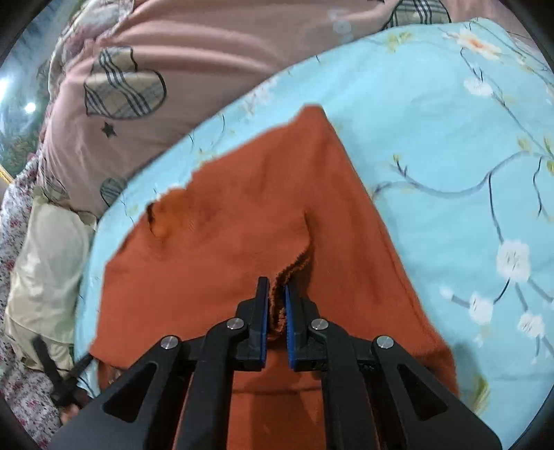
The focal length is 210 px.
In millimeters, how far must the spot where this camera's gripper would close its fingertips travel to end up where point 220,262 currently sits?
70

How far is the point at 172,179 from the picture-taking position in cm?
33.3

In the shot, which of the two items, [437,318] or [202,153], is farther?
[202,153]

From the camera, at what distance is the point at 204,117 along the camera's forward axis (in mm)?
343

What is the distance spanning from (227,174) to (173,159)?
0.209 m

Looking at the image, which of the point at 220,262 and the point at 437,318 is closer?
the point at 437,318

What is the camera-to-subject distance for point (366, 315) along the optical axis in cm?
9.8

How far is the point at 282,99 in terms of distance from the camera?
0.255 m

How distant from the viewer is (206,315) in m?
0.158

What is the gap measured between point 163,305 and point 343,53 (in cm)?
40.9

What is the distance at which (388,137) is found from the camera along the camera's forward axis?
146mm

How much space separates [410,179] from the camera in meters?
0.125

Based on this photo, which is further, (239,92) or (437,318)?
(239,92)

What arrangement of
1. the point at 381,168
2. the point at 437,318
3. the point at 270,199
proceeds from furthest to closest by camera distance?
1. the point at 270,199
2. the point at 381,168
3. the point at 437,318

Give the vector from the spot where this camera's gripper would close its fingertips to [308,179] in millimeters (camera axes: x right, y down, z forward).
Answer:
(23, -72, 21)

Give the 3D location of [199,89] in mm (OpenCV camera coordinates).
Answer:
(-130, -239, 296)

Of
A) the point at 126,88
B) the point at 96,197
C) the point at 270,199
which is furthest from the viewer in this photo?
the point at 96,197

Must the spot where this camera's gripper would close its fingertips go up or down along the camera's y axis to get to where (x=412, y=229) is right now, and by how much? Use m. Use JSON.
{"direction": "up", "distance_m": 0.035}

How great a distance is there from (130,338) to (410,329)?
278 millimetres

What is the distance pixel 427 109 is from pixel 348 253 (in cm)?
15.0

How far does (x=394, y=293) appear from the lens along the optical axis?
0.096 m

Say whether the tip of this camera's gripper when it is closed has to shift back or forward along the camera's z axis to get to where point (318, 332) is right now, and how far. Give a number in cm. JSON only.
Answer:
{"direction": "back", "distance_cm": 5.6}

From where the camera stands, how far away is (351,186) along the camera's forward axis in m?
0.135

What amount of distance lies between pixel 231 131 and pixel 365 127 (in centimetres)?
20.7

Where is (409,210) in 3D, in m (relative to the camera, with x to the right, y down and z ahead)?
(0.087, -0.011, 0.118)

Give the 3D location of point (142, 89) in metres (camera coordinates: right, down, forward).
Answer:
(-0.239, -0.250, 0.267)

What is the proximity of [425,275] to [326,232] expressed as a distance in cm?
6.9
